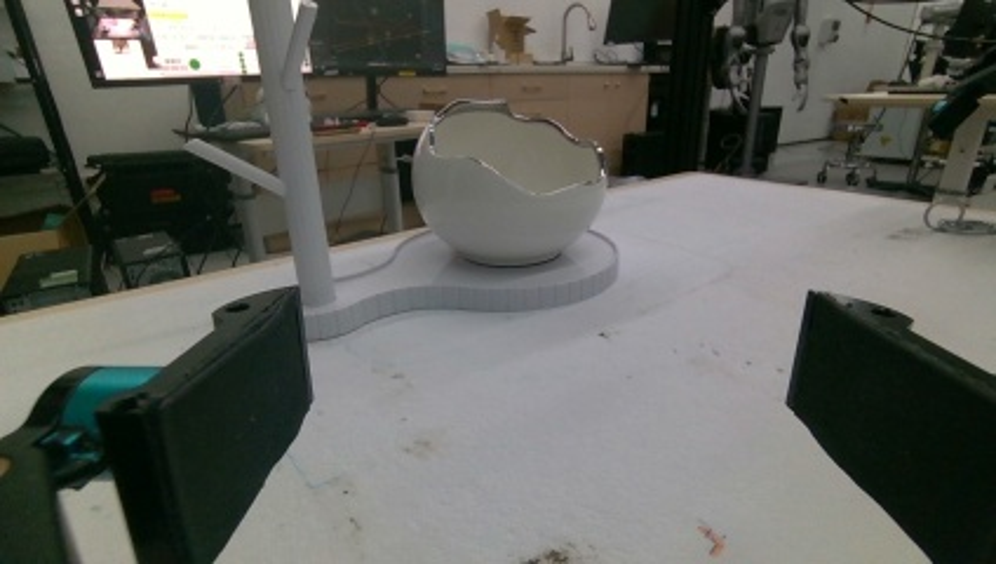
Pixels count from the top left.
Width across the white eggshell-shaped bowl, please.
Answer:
12 cm, roughly.
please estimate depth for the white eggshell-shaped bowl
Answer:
Maybe 31 cm.
